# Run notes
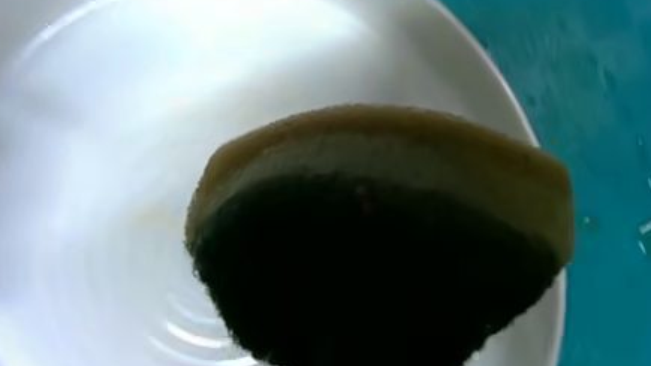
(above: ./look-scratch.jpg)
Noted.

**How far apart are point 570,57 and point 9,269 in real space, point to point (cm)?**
17.6 centimetres

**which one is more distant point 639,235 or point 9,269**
point 9,269

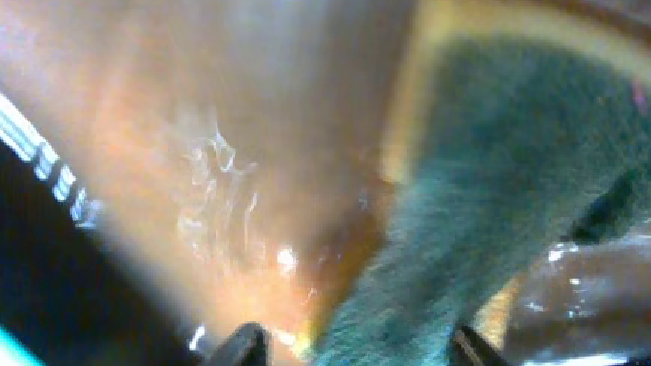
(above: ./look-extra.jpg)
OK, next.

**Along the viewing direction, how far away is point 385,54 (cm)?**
9.8 centimetres

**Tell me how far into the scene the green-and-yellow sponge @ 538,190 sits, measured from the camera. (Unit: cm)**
8.3 centimetres

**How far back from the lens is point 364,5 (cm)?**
9.4 centimetres

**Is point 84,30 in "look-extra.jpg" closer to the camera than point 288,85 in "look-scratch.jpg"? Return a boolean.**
true

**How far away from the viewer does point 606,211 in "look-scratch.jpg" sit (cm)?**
12.9 centimetres

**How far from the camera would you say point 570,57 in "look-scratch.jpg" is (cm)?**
12.5 centimetres

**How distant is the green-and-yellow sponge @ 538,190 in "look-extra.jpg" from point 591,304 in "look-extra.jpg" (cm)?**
5.8 centimetres

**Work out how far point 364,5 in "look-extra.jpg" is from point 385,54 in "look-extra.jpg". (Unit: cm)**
1.1 centimetres

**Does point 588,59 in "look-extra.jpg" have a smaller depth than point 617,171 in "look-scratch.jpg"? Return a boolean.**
true

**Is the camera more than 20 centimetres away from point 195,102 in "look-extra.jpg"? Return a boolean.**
false

